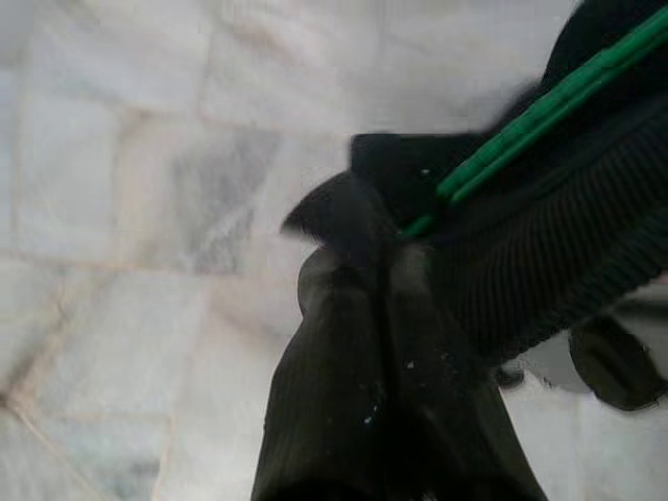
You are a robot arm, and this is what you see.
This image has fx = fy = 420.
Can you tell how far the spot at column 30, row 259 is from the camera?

I'd say 24.3 inches.

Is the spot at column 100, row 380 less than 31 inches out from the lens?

yes

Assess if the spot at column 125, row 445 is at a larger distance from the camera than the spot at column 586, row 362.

yes

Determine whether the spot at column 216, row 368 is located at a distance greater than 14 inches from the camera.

yes

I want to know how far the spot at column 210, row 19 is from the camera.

Somewhere near 25.9 inches.

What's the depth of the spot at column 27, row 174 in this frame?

About 24.5 inches from the camera.

